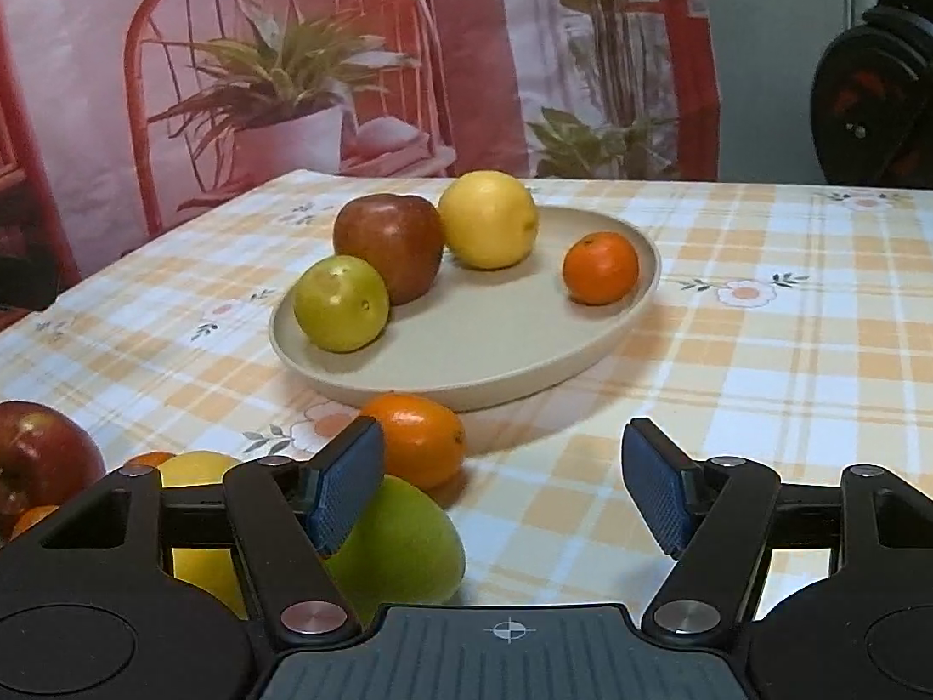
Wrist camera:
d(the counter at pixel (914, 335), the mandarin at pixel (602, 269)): 15.5 cm
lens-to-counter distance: 24.5 cm
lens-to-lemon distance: 35.0 cm
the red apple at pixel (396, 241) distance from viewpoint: 32.5 cm
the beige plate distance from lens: 25.2 cm
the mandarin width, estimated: 4.0 cm
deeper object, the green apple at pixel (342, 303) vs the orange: The green apple
